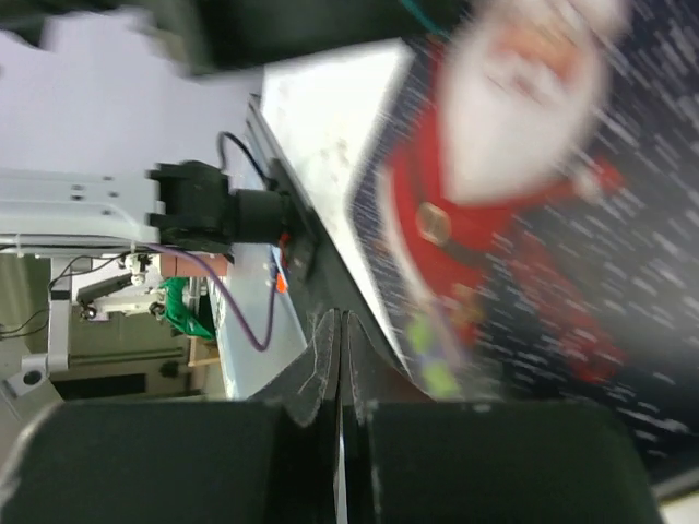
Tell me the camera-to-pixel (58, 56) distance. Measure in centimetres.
59.2 cm
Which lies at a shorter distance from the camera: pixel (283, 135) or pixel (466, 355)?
pixel (466, 355)
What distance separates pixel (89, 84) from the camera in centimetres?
62.5 cm
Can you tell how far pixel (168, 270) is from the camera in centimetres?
85.6 cm
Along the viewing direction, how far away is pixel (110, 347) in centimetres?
473.3 cm
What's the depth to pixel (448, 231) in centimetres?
14.5 cm
